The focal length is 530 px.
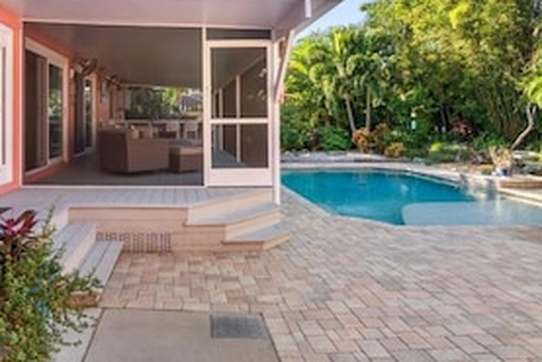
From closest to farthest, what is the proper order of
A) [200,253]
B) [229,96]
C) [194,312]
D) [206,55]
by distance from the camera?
[194,312], [200,253], [206,55], [229,96]

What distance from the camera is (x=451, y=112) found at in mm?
25902

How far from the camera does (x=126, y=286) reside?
19.9ft

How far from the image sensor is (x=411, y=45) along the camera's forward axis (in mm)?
23407

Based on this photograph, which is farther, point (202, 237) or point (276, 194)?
point (276, 194)

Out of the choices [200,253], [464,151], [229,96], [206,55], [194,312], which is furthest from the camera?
[464,151]

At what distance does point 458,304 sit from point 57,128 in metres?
8.53

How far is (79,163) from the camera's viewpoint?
41.2 ft

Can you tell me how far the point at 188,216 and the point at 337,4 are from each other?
11.9 feet

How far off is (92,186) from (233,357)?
5110 millimetres

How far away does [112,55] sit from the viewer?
488 inches

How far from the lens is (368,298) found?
20.4 ft

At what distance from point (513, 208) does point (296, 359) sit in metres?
11.0

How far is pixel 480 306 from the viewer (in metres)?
6.18

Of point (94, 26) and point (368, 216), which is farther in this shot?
point (368, 216)

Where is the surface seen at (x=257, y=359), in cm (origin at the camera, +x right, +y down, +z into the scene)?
(-15, 139, 452)

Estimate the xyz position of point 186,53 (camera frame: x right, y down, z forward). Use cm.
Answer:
(-199, -296, 1202)

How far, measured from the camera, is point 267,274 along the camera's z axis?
6.92 metres

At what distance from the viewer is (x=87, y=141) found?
48.4 feet

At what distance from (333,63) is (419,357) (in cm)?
2174

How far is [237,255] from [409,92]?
18720 mm

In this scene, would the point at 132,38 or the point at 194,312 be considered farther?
the point at 132,38

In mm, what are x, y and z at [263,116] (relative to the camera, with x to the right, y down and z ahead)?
(-199, -1205, 9845)
